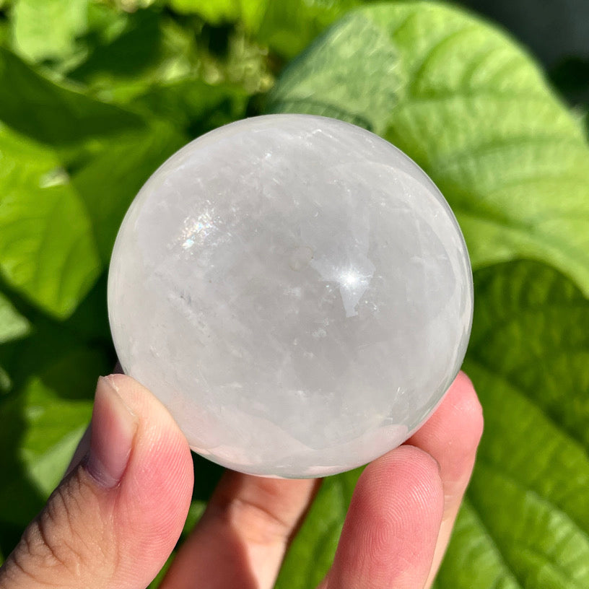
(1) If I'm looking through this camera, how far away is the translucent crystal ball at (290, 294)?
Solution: Estimated at 151 mm.
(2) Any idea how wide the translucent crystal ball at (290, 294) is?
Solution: Looks like 60 mm.
